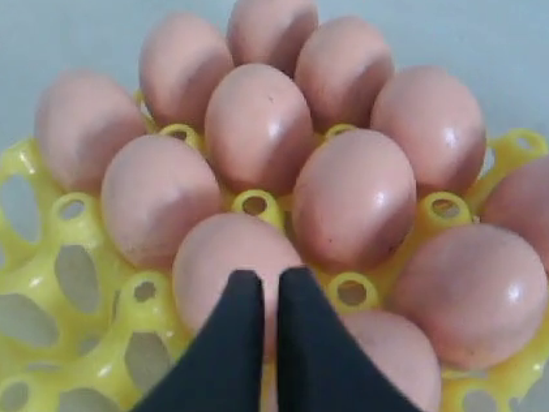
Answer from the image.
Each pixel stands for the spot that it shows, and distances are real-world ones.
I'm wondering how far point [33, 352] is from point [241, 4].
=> 174 mm
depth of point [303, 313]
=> 100 mm
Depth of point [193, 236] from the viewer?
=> 209 mm
